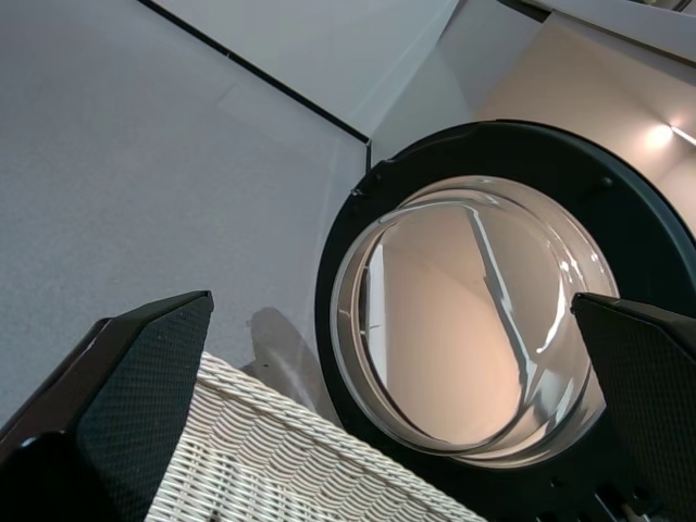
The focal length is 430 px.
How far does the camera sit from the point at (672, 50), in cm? That's 50.7cm.
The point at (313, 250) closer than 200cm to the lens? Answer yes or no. Yes
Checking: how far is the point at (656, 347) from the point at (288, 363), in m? About 0.774m.
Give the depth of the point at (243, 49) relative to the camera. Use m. Depth: 1.617m.
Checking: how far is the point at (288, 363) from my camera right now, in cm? 81.4cm.
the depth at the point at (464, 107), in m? I'd say 1.092m.
